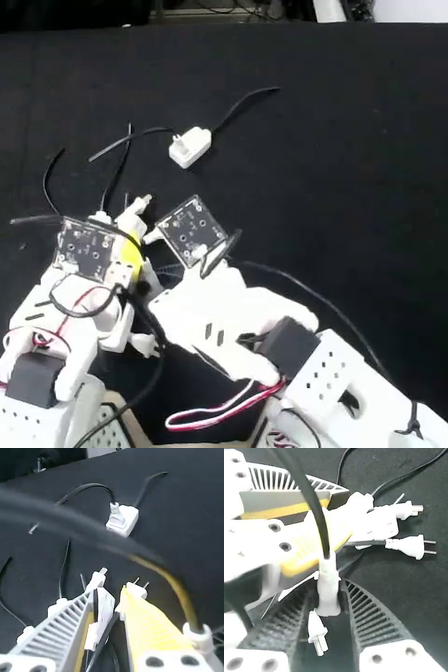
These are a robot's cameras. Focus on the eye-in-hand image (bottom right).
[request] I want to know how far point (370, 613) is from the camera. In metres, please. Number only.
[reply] 0.098
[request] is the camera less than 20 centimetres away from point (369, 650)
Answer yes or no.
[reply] yes
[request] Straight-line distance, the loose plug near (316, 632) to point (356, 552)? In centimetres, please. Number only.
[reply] 9.3
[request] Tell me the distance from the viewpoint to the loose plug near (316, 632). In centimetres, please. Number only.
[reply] 20.0
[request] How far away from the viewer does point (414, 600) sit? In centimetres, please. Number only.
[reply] 20.7
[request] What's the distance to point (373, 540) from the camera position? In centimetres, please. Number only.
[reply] 21.6
